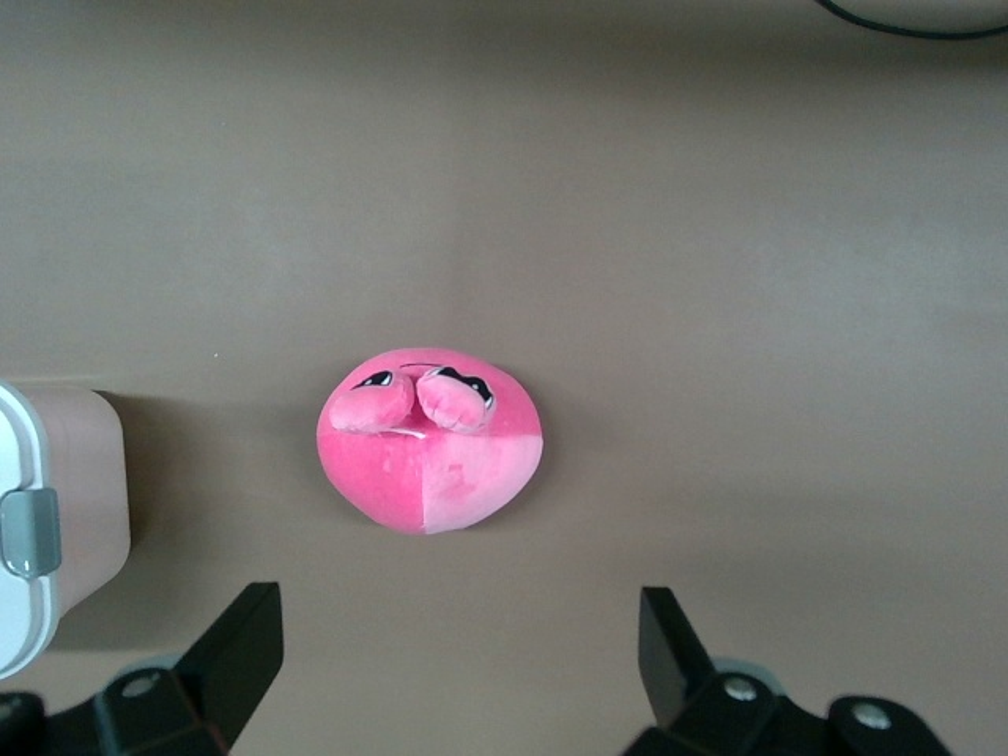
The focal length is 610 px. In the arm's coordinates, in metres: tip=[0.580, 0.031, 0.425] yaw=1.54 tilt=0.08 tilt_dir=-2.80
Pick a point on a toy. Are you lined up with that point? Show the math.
Toy: at (429, 437)
Spot straight below the gripper: (503, 441)
Offset right in the image: about -0.052 m
Offset up in the image: about 0.008 m
Image right, in the arm's axes = (cos(yaw), sin(yaw)) = (cos(1.54), sin(1.54)) = (0.031, 1.000)
Image up, in the arm's axes = (-sin(yaw), cos(yaw)) = (-1.000, 0.031)
Move = offset right * image right + offset up * image up = -0.052 * (0.031, 1.000) + 0.008 * (-1.000, 0.031) = (-0.010, -0.052) m
Target = tip + move = (0.580, 0.031) + (-0.010, -0.052) = (0.570, -0.021) m
Length of the move = sqrt((-0.010)^2 + (-0.052)^2) = 0.053 m
Lined up (within 0.02 m)? 0.053 >= 0.02, so no
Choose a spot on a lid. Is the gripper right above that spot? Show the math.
Lid: at (29, 504)
Spot straight below the gripper: (503, 441)
Offset right in the image: about -0.338 m
Offset up in the image: about -0.034 m
Image right, in the arm's axes = (cos(yaw), sin(yaw)) = (cos(1.54), sin(1.54)) = (0.031, 1.000)
Image up, in the arm's axes = (-sin(yaw), cos(yaw)) = (-1.000, 0.031)
Move = offset right * image right + offset up * image up = -0.338 * (0.031, 1.000) + (-0.034) * (-1.000, 0.031) = (0.024, -0.339) m
Target = tip + move = (0.580, 0.031) + (0.024, -0.339) = (0.604, -0.308) m
Length of the move = sqrt(0.024^2 + (-0.339)^2) = 0.340 m
Lined up (within 0.02 m)? 0.340 >= 0.02, so no
